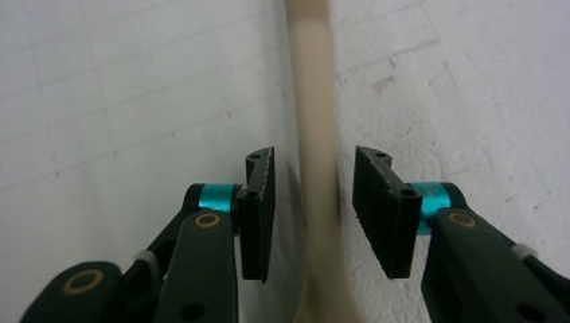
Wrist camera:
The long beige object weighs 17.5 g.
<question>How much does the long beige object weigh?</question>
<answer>17.5 g</answer>
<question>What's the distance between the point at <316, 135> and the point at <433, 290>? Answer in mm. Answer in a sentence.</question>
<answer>distance from the point at <316, 135> to the point at <433, 290> is roughly 61 mm</answer>
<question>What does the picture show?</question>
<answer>A black robot gripper with teal bands has its two fingers on either side of a long, pale beige object over a white surface with faint lines.</answer>
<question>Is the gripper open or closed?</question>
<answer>Open</answer>
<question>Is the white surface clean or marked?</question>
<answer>Marked with faint lines</answer>
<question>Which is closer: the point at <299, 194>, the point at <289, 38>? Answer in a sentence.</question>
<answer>Depth-wise, of the point at <299, 194> and the point at <289, 38>, the nearer is the point at <299, 194>.</answer>
